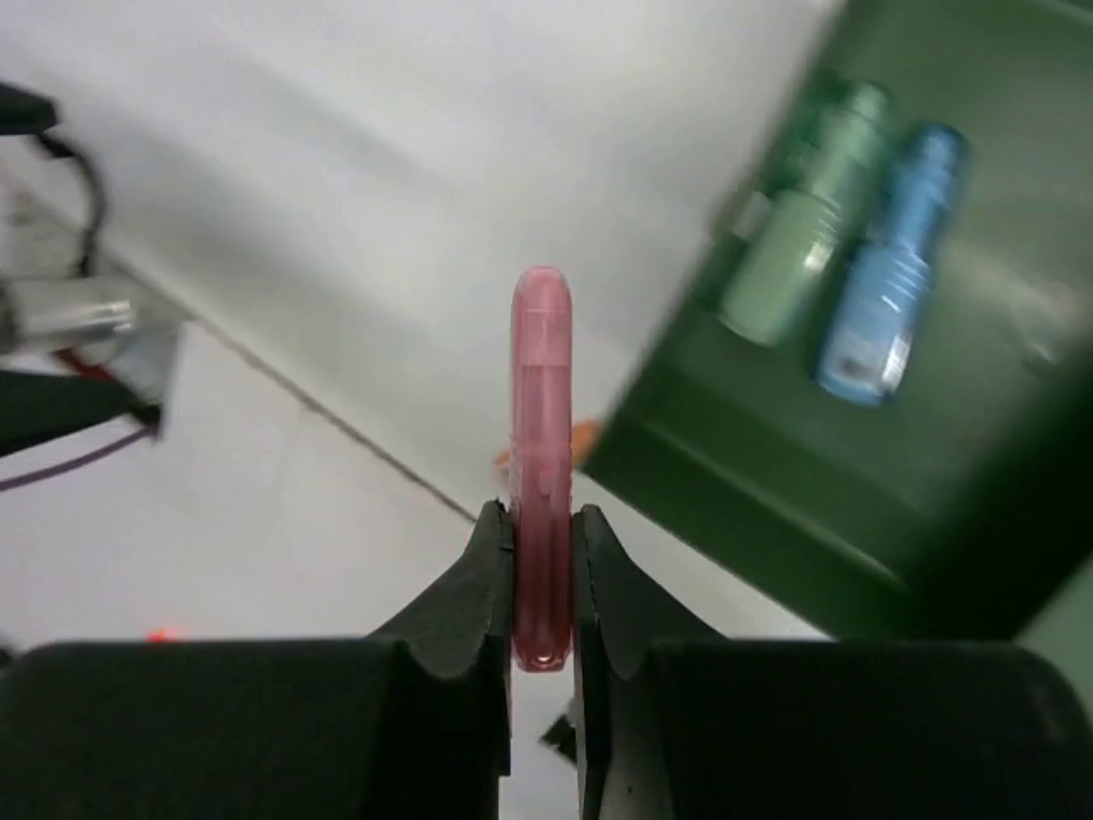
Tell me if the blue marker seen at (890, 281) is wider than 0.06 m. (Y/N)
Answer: N.
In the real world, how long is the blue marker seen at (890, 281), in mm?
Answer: Around 87 mm.
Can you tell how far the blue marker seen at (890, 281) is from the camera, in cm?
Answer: Around 21 cm.
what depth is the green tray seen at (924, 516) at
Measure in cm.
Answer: Around 23 cm.
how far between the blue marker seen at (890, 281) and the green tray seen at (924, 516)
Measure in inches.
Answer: Around 3 in.
